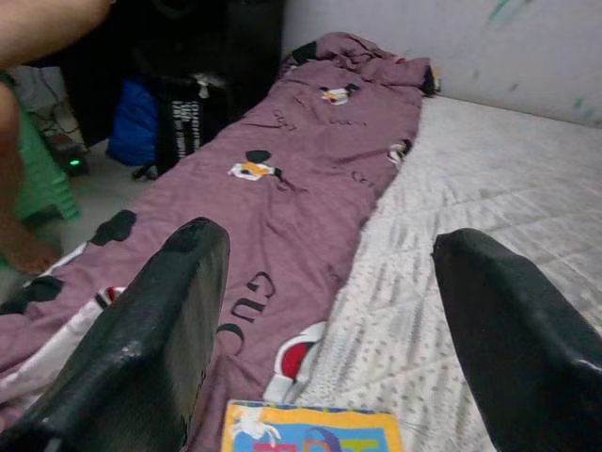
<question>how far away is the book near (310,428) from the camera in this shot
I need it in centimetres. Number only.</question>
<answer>40.8</answer>
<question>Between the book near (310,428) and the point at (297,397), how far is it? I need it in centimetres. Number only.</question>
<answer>4.1</answer>
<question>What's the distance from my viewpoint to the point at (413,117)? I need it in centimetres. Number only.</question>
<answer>104.4</answer>
